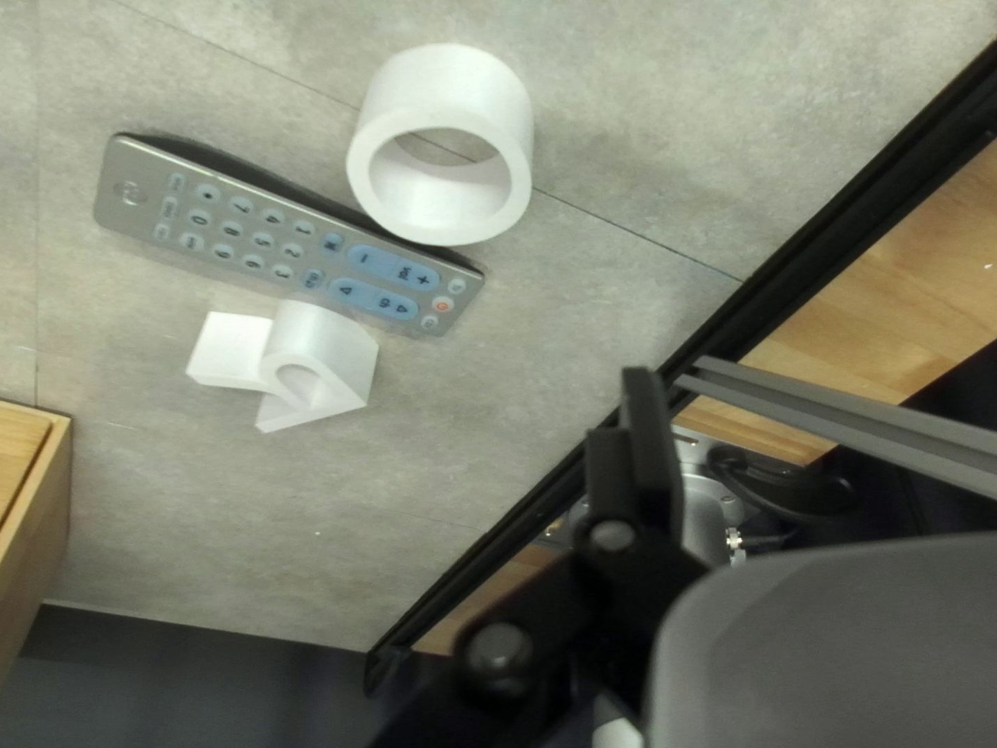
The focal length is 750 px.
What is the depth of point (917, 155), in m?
0.30
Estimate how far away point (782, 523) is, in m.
0.53
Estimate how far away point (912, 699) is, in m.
0.07
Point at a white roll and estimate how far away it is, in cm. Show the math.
Location: (445, 86)
Opposite edges: (436, 244), (443, 43)
Size in the image = √((443 - 436)² + (244 - 43)²) = 201 px
Real size ≈ 7.2 cm
Depth = focal length · real size / size in the image = 750 · 7.2 / 201 = 26.9 cm
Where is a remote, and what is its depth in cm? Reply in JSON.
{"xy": [187, 198], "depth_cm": 28.9}
